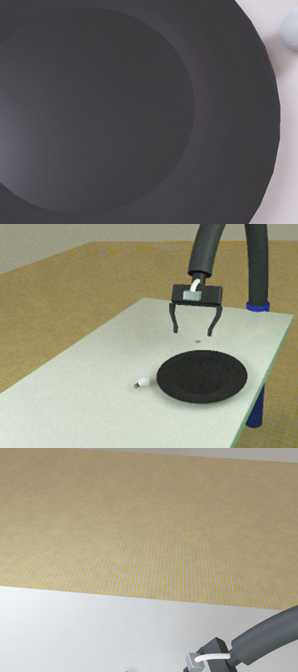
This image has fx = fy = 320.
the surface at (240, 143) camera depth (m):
0.20
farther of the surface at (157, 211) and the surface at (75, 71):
surface at (75, 71)
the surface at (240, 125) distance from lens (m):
0.21
